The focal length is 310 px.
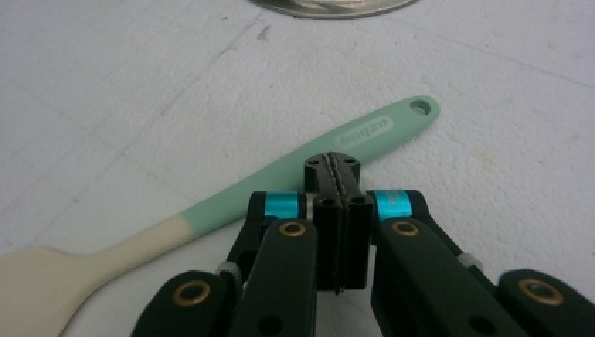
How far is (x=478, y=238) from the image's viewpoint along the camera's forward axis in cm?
9.8

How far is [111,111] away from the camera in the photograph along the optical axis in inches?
5.32

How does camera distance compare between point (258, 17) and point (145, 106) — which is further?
point (258, 17)

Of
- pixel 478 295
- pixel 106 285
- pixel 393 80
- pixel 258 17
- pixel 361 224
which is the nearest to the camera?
pixel 478 295

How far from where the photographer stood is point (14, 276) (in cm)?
10.4

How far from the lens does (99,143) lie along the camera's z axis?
0.126 metres

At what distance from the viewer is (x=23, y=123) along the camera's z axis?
0.443 feet

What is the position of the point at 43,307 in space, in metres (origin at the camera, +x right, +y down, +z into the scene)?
(-0.082, 0.045, 0.099)

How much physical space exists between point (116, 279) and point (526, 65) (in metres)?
0.180

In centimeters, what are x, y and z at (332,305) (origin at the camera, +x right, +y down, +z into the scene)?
(0.9, 3.7, 8.4)

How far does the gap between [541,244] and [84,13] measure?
237mm

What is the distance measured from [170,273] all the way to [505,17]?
18.4cm

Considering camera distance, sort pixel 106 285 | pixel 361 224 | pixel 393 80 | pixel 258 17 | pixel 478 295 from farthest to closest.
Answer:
pixel 258 17 → pixel 393 80 → pixel 106 285 → pixel 361 224 → pixel 478 295

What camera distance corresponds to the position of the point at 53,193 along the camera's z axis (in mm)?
115

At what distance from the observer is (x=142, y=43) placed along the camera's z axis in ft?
0.513

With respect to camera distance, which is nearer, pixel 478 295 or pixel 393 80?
pixel 478 295

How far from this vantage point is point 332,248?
7.6 cm

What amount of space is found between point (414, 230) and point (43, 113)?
0.528 feet

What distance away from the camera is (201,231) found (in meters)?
0.106

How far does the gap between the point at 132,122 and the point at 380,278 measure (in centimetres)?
11.7

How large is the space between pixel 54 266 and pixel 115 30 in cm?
12.3

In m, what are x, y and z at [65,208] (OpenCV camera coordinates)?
(-0.085, 0.015, 0.112)
